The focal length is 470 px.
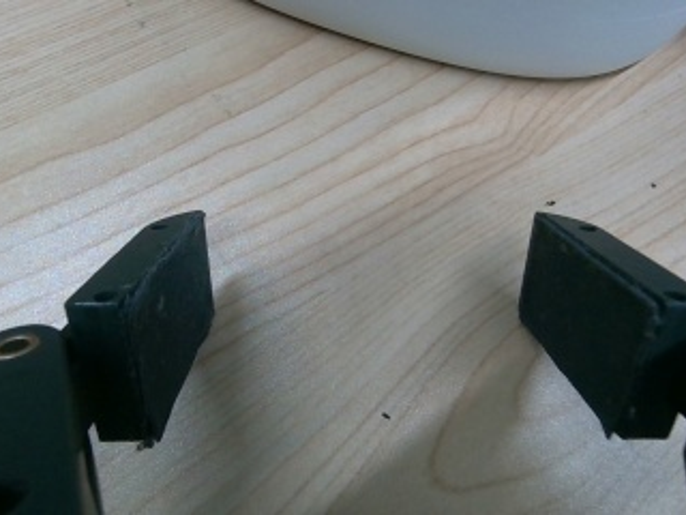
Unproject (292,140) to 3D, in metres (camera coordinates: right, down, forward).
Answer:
(-0.014, -0.031, 0.124)

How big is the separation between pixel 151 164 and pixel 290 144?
37mm

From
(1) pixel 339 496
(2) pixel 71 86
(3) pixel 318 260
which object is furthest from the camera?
(2) pixel 71 86

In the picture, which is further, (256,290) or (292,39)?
(292,39)

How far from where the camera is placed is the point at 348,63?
13.7cm

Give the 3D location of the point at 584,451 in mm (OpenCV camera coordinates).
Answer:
(48, 39, 93)

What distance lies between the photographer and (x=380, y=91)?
133 mm

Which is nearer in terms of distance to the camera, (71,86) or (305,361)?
(305,361)

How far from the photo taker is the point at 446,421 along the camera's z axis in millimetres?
95

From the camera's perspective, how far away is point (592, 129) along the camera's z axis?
129 mm

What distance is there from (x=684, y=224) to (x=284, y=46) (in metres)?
0.120

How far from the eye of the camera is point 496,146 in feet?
0.413

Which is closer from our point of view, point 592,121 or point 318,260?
point 318,260

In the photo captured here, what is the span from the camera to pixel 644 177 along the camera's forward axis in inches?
4.85

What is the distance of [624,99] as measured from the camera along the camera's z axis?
135 millimetres

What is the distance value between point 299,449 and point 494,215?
72 mm

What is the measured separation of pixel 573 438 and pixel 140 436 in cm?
8.2

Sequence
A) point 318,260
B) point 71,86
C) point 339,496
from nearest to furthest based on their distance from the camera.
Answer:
point 339,496, point 318,260, point 71,86

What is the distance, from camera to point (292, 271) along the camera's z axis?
109 mm

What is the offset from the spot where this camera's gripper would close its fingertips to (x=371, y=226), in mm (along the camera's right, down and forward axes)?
(-1, -10, 3)

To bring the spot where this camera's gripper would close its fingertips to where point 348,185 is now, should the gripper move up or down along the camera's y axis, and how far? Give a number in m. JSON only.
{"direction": "up", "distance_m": 0.020}

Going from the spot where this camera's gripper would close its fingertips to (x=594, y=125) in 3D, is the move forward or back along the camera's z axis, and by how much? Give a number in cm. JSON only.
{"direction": "forward", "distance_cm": 1.8}

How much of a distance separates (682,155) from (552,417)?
0.276 ft

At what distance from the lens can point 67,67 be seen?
0.437 feet

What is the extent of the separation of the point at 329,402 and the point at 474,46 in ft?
0.334

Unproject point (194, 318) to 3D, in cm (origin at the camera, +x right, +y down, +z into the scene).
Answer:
(-2.8, 1.1, 8.7)

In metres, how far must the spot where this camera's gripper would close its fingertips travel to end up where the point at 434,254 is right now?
0.014
